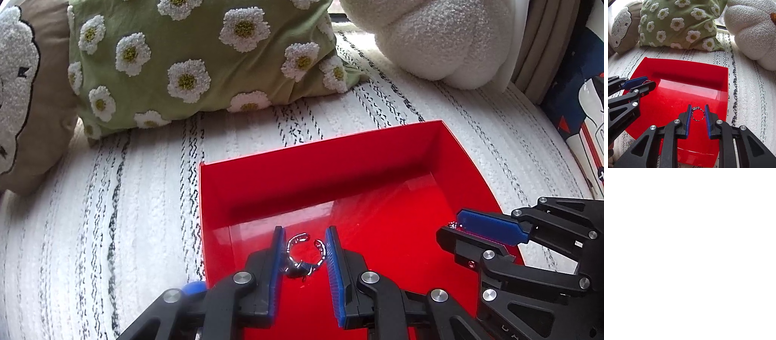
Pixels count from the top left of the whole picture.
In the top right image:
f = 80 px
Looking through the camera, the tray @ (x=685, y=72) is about 0.18 m away.
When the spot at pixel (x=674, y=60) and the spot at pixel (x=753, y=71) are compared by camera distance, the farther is the spot at pixel (x=753, y=71).
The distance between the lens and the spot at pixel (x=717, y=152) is 0.08 m.
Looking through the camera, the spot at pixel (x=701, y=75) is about 0.18 m away.
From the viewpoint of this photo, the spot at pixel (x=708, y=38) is 0.23 m away.
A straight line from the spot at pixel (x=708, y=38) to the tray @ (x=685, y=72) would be 0.15 m long.
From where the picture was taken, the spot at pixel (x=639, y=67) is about 0.16 m away.
